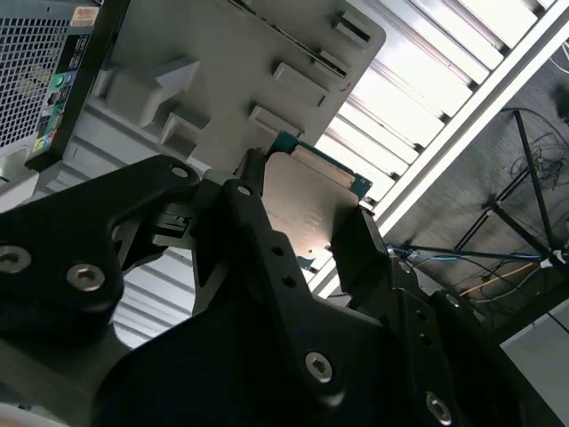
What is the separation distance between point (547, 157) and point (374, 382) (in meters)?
1.526

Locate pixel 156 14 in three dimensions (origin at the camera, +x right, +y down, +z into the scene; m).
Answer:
(-0.118, -0.183, 0.323)

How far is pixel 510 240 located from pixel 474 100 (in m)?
1.311

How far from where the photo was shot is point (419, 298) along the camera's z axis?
109 mm

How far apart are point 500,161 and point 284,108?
1.201m

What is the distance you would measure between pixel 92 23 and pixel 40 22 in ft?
0.241

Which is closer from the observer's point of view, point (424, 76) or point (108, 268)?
point (108, 268)

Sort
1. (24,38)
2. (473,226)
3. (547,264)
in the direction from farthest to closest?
(473,226), (547,264), (24,38)

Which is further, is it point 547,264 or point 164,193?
point 547,264

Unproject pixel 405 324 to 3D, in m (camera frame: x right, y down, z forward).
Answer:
(0.030, 0.027, 0.085)

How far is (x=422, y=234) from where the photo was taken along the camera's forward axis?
140.2 centimetres

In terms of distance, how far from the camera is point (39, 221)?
2.63 inches

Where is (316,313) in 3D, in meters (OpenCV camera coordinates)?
(0.007, 0.021, 0.073)

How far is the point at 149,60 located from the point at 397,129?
26.4 cm

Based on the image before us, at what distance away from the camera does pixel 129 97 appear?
0.223 m

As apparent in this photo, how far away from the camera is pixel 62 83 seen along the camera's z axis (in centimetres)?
32.4

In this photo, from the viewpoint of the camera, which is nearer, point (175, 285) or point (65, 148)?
point (65, 148)

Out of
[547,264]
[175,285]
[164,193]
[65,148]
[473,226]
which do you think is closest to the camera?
[164,193]

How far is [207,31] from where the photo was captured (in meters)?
0.330

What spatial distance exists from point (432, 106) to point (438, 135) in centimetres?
3.3

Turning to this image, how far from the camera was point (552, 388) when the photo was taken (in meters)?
1.106

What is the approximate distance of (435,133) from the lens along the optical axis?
38.1 cm

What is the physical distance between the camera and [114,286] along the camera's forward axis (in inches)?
2.46
